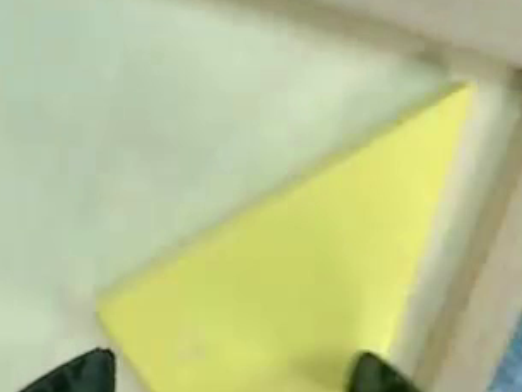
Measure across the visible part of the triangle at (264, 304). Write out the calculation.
Actual size ≈ 4.3 cm
Edges: (148, 267), (391, 344)
Apparent size = √((391 − 148)² + (344 − 267)²) = 255 px
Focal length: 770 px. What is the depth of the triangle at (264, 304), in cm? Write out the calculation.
Distance from the camera = focal length × actual size / apparent size = 770 × 4.3 / 255 = 13.0 cm
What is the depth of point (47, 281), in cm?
13.5
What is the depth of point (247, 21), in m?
0.12
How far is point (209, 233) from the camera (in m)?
0.13
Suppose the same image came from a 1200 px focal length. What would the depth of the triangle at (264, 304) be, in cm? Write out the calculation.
Distance from the camera = focal length × actual size / apparent size = 1200 × 4.3 / 255 = 20.2 cm
